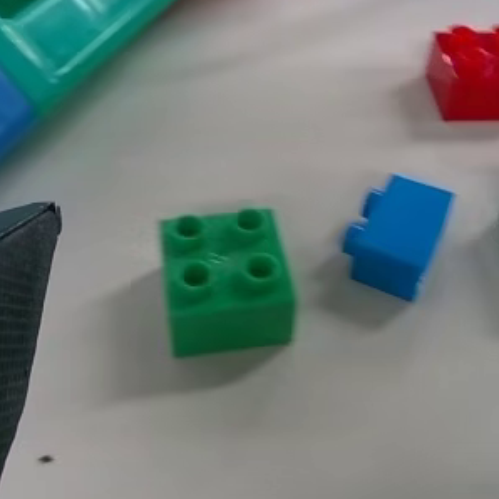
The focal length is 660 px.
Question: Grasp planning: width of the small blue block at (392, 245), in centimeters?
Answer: 2.0 centimeters

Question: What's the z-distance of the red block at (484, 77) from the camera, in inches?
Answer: 9.1 inches

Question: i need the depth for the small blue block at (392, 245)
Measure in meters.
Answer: 0.180 meters

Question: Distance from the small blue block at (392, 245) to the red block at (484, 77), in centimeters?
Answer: 8.6 centimeters

